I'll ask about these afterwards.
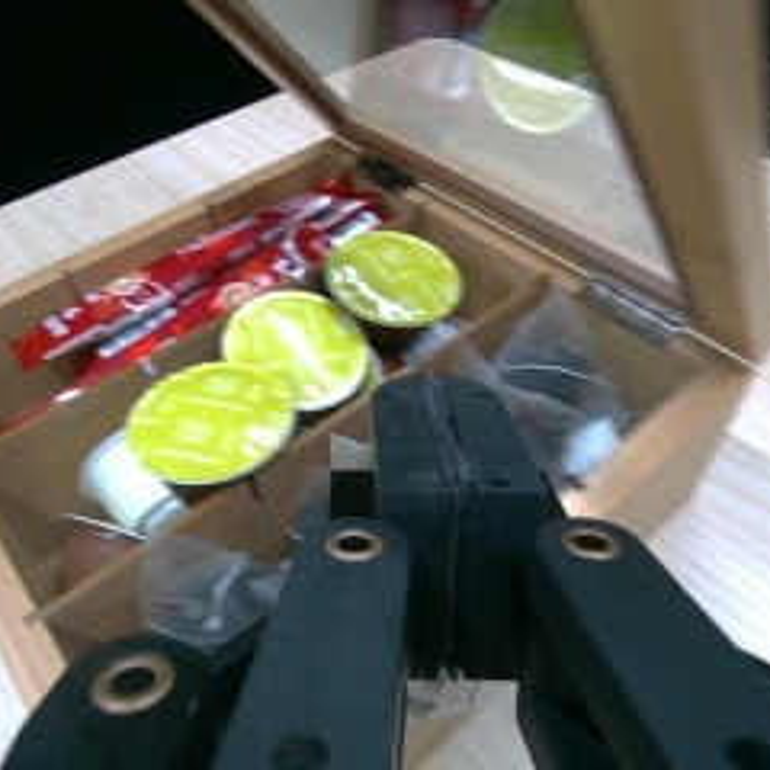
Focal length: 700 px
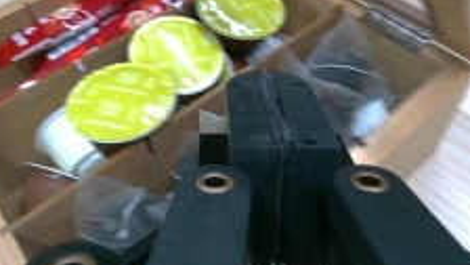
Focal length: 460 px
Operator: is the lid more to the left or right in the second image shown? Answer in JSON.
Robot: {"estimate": "left"}
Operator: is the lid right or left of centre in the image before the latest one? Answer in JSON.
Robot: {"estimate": "left"}
